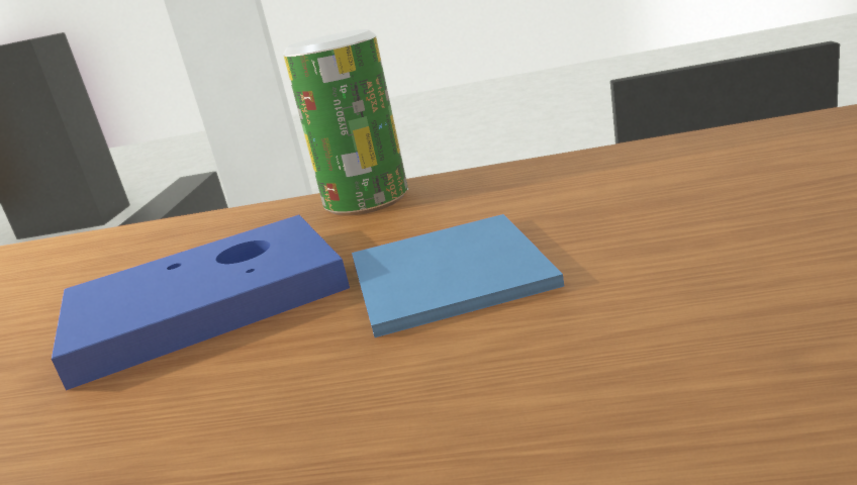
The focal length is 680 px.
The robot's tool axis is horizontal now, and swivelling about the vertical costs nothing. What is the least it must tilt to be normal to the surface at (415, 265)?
90 deg
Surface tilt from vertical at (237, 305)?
0 deg
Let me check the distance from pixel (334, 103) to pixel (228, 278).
0.147 meters
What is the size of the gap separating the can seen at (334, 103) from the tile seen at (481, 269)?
0.081 meters
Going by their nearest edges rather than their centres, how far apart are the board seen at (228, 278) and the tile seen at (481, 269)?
0.006 meters
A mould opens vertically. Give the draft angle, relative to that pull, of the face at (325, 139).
0 deg
